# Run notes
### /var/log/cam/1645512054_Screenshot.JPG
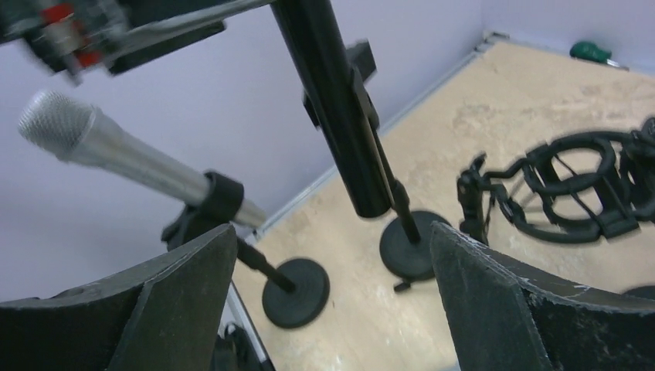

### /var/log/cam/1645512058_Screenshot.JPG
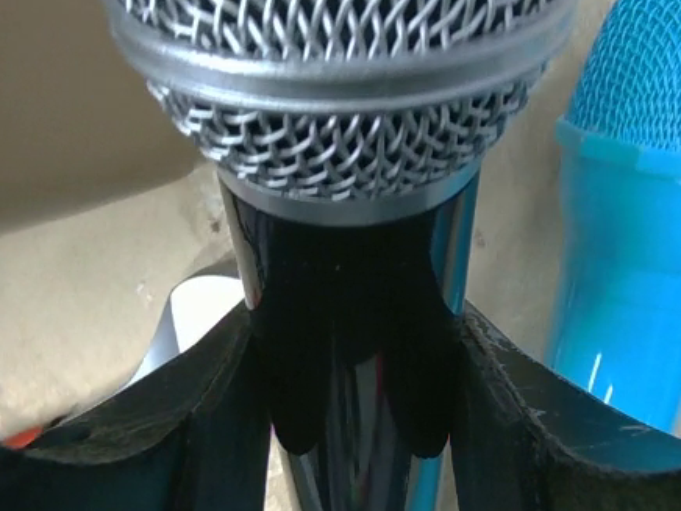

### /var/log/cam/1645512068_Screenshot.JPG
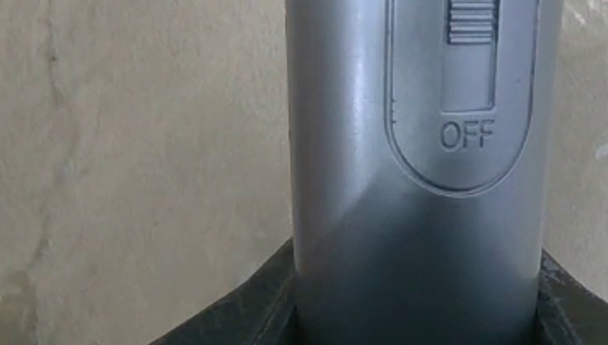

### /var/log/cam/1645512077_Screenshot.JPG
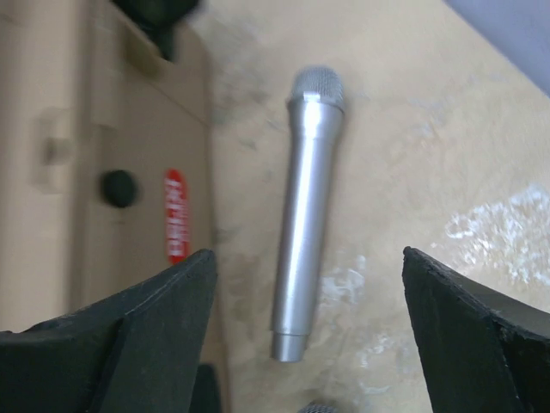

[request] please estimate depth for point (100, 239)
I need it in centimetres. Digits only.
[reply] 18.6
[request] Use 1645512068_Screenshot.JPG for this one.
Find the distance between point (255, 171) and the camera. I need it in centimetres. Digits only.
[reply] 18.2
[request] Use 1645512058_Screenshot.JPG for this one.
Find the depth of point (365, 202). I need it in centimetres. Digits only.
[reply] 8.2
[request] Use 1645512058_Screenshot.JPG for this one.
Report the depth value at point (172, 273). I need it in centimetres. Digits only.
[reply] 23.9
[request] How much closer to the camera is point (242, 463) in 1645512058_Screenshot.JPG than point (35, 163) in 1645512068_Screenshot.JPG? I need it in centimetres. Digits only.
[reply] 9.4
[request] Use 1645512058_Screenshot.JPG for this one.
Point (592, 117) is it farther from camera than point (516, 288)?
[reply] no
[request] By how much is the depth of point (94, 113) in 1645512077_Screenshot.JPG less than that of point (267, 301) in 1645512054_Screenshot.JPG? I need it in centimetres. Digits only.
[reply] 31.1
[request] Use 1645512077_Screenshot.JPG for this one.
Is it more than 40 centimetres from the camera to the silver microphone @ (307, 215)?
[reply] no
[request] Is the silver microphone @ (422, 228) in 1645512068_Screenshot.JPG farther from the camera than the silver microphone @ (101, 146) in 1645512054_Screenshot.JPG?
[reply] no
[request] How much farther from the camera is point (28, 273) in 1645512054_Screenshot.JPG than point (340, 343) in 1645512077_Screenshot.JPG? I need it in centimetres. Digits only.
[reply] 21.4
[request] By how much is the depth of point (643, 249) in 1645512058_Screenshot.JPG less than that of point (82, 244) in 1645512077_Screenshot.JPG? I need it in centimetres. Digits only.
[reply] 4.0
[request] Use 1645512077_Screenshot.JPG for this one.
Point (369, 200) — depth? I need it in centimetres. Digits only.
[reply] 30.2
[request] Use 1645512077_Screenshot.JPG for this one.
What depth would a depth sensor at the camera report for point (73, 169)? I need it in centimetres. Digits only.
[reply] 17.8
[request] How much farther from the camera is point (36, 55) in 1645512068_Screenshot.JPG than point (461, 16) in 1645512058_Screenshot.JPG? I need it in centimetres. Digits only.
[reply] 12.8
